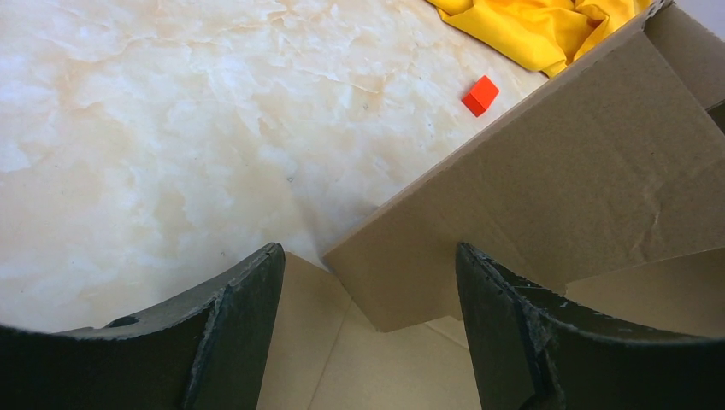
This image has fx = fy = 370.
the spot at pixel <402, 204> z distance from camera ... 6.3 inches
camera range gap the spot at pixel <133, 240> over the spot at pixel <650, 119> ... 3.1 inches
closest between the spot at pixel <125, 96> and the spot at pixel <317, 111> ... the spot at pixel <125, 96>
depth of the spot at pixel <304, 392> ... 7.4 inches
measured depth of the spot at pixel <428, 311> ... 7.3 inches
